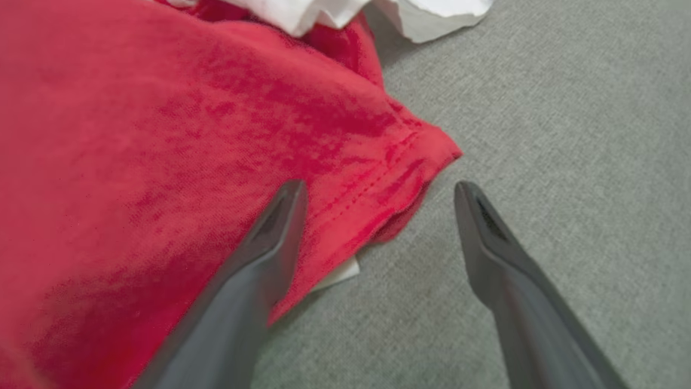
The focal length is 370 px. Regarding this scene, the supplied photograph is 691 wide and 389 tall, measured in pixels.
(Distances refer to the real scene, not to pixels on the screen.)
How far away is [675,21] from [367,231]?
26.2 centimetres

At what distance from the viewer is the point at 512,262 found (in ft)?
0.248

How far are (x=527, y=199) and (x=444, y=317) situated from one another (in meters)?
0.056

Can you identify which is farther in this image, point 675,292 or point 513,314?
point 675,292

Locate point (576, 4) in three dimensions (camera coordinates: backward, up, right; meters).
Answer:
(-0.201, 0.114, 0.138)

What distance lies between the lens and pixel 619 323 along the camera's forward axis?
0.116 metres

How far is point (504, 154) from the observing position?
0.140 m

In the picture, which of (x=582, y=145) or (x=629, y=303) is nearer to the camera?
(x=629, y=303)

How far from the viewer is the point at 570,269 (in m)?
0.122

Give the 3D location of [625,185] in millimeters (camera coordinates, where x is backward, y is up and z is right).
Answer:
(-142, 4, 116)

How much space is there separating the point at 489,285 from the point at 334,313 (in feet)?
0.146

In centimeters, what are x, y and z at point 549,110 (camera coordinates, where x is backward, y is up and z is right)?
(-15.4, 3.7, 9.1)

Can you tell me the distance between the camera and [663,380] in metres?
0.111

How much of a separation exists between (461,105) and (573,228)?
6.4 centimetres

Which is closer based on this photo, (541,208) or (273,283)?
(273,283)

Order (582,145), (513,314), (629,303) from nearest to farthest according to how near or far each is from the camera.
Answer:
(513,314), (629,303), (582,145)

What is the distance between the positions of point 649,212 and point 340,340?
0.435 feet

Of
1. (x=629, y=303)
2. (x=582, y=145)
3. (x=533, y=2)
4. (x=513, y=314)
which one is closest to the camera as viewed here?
(x=513, y=314)

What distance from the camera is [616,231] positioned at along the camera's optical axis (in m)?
0.131

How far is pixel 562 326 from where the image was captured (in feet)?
0.208

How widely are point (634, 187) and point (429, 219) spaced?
0.310ft

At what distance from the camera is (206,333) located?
6.6 centimetres

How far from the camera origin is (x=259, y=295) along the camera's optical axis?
3.03 inches
